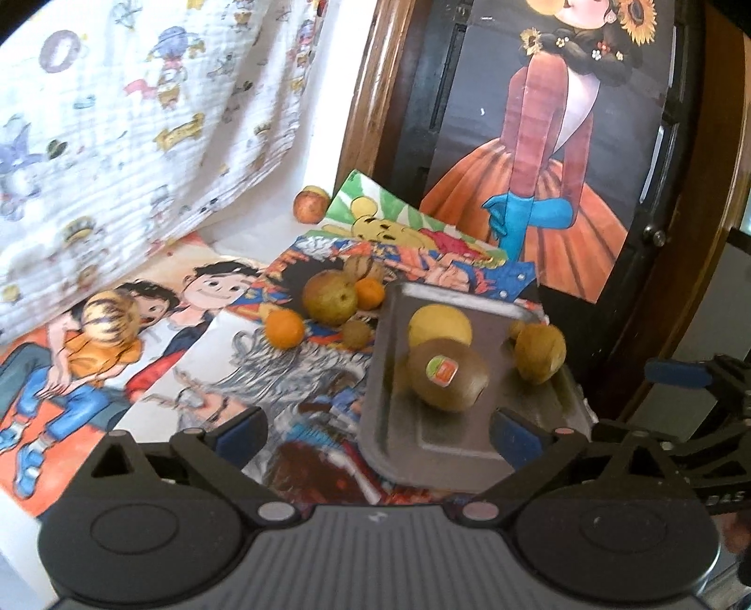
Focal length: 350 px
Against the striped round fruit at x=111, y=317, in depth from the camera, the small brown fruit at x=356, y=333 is farther.
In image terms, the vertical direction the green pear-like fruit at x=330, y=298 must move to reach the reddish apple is up.
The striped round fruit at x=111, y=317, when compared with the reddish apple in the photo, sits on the left.
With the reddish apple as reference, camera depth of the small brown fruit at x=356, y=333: closer.
